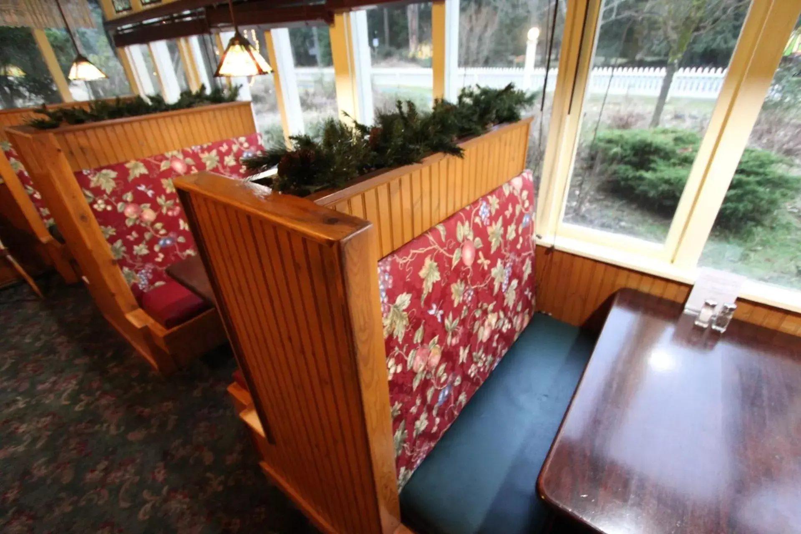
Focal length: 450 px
Input: I need the width of the wooden booth divider @ [86, 229]. In meters, please. Use a full sentence.
Output: The width across the wooden booth divider @ [86, 229] works out to 1.11 m.
Input: Tell which is farther away: the wooden booth divider @ [86, 229] or the floral upholstered seat back @ [455, 312]. Use a full sentence.
Output: Depth comparison of the wooden booth divider @ [86, 229] and the floral upholstered seat back @ [455, 312]: the farther is the wooden booth divider.
